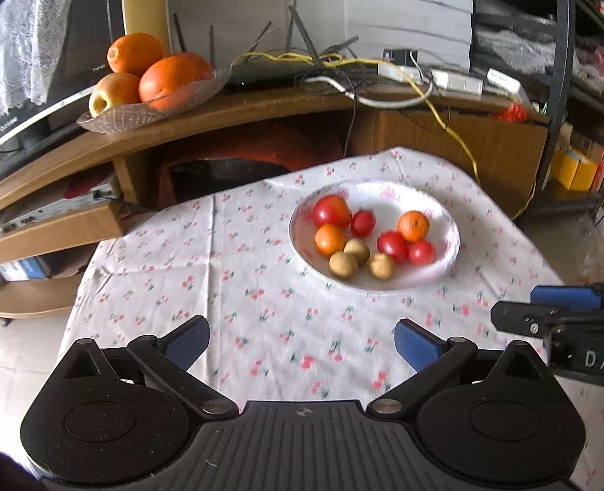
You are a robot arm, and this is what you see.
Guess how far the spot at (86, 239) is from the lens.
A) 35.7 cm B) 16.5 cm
A
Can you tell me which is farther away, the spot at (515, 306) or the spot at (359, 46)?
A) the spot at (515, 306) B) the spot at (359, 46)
B
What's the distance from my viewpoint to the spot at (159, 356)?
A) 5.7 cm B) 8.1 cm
B
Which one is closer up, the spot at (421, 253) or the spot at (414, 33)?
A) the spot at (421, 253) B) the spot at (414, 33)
A
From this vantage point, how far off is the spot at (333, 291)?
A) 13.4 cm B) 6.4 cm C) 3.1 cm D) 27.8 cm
D
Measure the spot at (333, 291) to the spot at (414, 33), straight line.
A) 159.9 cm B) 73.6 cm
B
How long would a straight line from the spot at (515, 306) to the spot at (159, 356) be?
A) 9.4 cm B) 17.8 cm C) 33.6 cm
B
